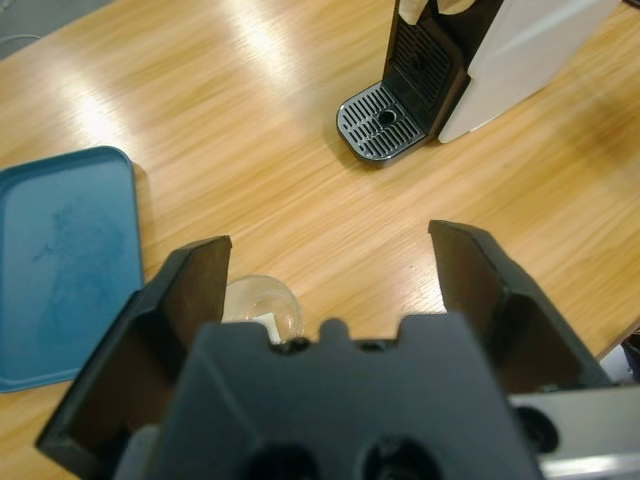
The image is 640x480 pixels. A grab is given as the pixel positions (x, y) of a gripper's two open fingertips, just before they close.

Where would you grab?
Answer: [[266, 301], [269, 268]]

